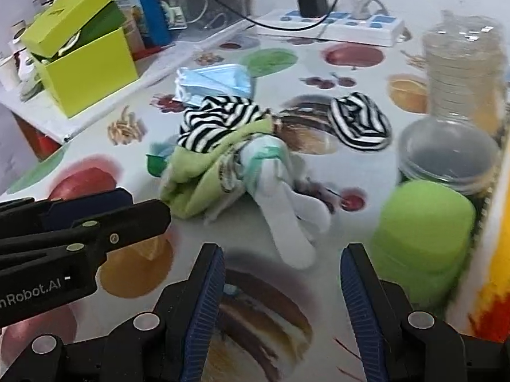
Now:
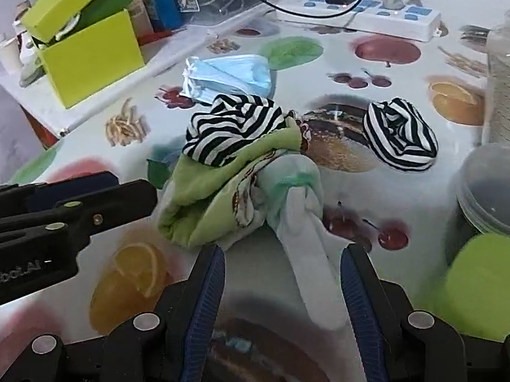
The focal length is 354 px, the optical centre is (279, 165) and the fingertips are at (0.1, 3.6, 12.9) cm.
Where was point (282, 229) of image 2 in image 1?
[259, 193]
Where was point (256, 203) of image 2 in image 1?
[238, 174]
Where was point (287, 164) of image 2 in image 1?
[261, 143]
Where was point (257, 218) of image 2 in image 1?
[239, 186]
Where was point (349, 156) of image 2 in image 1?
[316, 142]
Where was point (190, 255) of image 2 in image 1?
[187, 226]
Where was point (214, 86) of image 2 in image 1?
[202, 91]
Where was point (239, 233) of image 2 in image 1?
[225, 200]
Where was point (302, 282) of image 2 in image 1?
[276, 233]
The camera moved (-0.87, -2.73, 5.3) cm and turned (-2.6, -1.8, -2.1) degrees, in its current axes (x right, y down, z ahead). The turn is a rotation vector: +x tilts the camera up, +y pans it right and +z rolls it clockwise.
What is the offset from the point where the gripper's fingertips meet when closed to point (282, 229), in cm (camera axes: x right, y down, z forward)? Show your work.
In image 1: (259, 193)
Lens distortion: small
With the camera's turn undone = (259, 193) rotated by (2.6, 1.8, 2.1) degrees = (269, 176)
Shift in y = 176 - 229 = -53 px
Pixels from centre = 176 - 165 = 11 px
Depth = (focal length * move down - pixels from centre * move ahead) / shift = (354 * (-2.73) - 11 * 5.3) / (-53) = (-966.42 - 58.3) / (-53) = -1024.72 / (-53) = 19.3 cm
Right of the camera = (x - centre x) * depth / focal length = (282 - 279) * 19.3 / 354 = 0.2 cm
Down from the camera = (y - centre y) * depth / focal length = (229 - 165) * 19.3 / 354 = 3.5 cm
Offset = (right, down, depth) - fingertips = (0.2, 3.5, 19.3) - (0.1, 3.6, 12.9) = (0.1, -0.1, 6.4) cm
Would closing now pinch that exact spot? no
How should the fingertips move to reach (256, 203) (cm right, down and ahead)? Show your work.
In image 1: (238, 174)
Lens distortion: small
With the camera's turn undone = (238, 174) rotated by (2.6, 1.8, 2.1) degrees = (249, 157)
Shift in y = 157 - 203 = -46 px
Pixels from centre = 157 - 165 = -8 px
Depth = (focal length * move down - pixels from centre * move ahead) / shift = (354 * (-2.73) - (-8) * 5.3) / (-46) = (-966.42 - (-42.4)) / (-46) = -924.02 / (-46) = 20.1 cm
Right of the camera = (x - centre x) * depth / focal length = (256 - 279) * 20.1 / 354 = -1.3 cm
Down from the camera = (y - centre y) * depth / focal length = (203 - 165) * 20.1 / 354 = 2.2 cm
Offset = (right, down, depth) - fingertips = (-1.3, 2.2, 20.1) - (0.1, 3.6, 12.9) = (-1.4, -1.4, 7.2) cm
Would closing now pinch that exact spot? no
